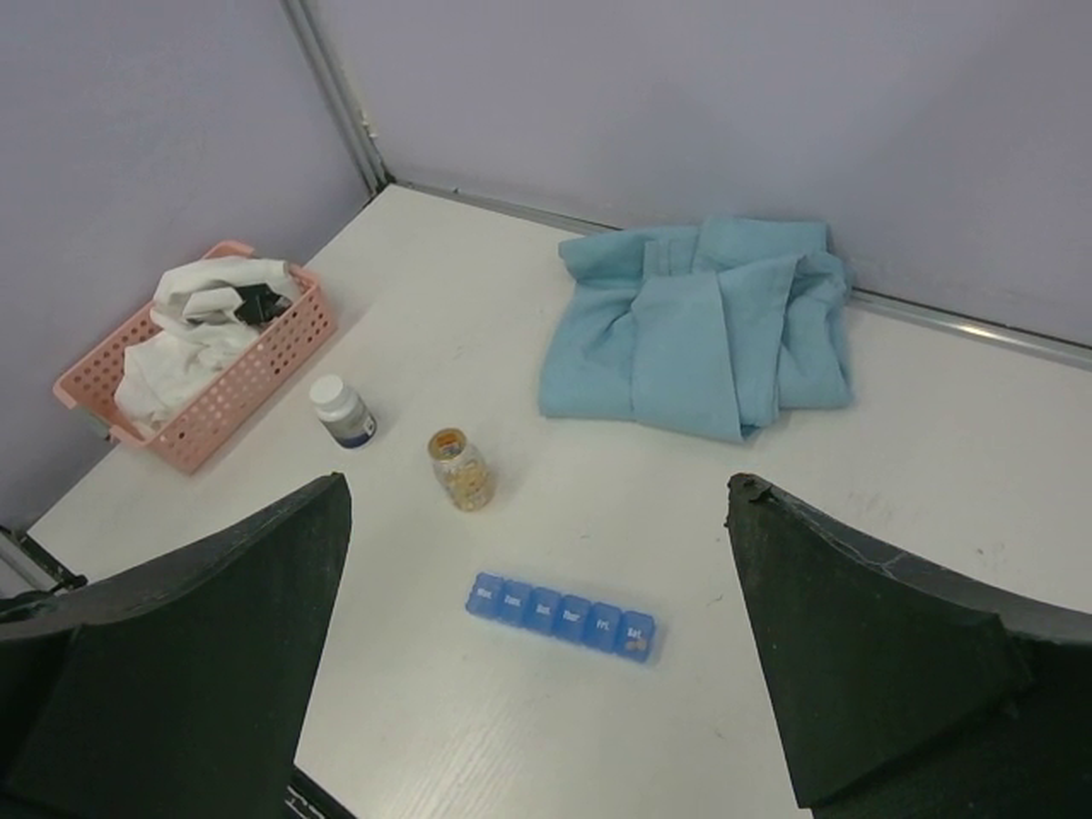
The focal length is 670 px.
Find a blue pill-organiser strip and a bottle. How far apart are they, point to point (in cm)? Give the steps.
Blue pill-organiser strip: pixel (558, 615), depth ≈ 59.4 cm
Bottle: pixel (343, 413), depth ≈ 72.4 cm
Offset in the image plane ≈ 29.3 cm
Depth offset = 72.4 − 59.4 = 13.0 cm
Straight-line distance = √(offset in the image plane² + depth offset²) = √(29.3² + 13.0²) = 32.1 cm
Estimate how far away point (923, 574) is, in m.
0.09
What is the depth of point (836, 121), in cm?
65.9
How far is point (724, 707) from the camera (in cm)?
54.5
